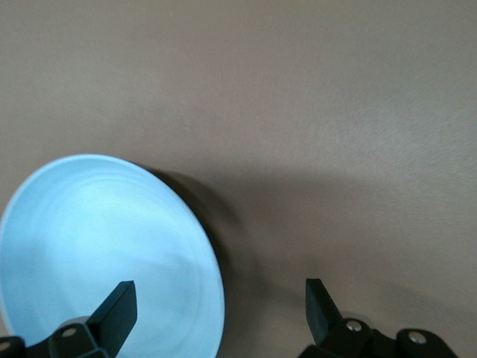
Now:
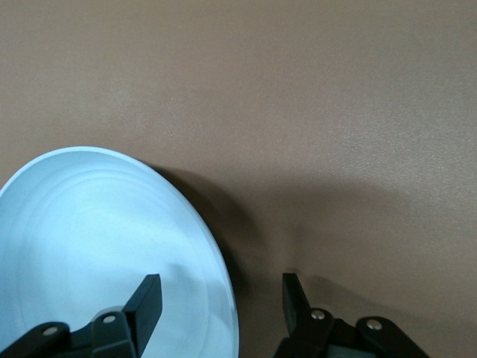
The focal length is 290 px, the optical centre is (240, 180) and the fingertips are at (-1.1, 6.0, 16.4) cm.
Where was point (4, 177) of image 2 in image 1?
[14, 182]
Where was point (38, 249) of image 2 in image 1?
[50, 240]
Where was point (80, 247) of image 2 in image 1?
[87, 239]
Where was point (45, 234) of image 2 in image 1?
[55, 228]
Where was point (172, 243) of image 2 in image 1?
[168, 234]
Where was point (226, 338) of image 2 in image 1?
[215, 311]
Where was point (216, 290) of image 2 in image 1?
[206, 272]
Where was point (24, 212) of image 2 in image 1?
[37, 211]
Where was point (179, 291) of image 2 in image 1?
[174, 273]
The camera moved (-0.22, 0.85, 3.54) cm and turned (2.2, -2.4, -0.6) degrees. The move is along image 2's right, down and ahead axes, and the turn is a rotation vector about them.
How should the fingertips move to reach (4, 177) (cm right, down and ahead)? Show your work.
Same point in image 1: (14, 182)
Lens distortion: small
With the camera's turn undone = (14, 182) rotated by (-2.2, 2.4, 0.6) degrees = (33, 191)
Shift in x = 33 - 4 = 29 px
Pixels from centre = 33 - 240 = -207 px
Depth = (focal length * move right - pixels from centre * move ahead) / shift = (290 * (-0.22) - (-207) * 3.54) / 29 = (-63.8 - (-732.78)) / 29 = 668.98 / 29 = 23.1 cm
Right of the camera: about -19.1 cm
Down from the camera: about -0.2 cm
Offset = (right, down, depth) - fingertips = (-19.1, -0.2, 23.1) - (-1.1, 6.0, 16.4) = (-18.0, -6.2, 6.7) cm
Between the fingers? no
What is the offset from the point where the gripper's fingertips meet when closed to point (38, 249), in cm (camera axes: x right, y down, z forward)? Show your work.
Same point in image 1: (50, 240)
Lens distortion: small
With the camera's turn undone = (50, 240) rotated by (-2.2, 2.4, 0.6) degrees = (65, 248)
Shift in x = 65 - 38 = 27 px
Pixels from centre = 65 - 240 = -175 px
Depth = (focal length * move right - pixels from centre * move ahead) / shift = (290 * (-0.22) - (-175) * 3.54) / 27 = (-63.8 - (-619.5)) / 27 = 555.7 / 27 = 20.6 cm
Right of the camera: about -14.6 cm
Down from the camera: about 5.0 cm
Offset = (right, down, depth) - fingertips = (-14.6, 5.0, 20.6) - (-1.1, 6.0, 16.4) = (-13.5, -1.0, 4.2) cm
Between the fingers? no
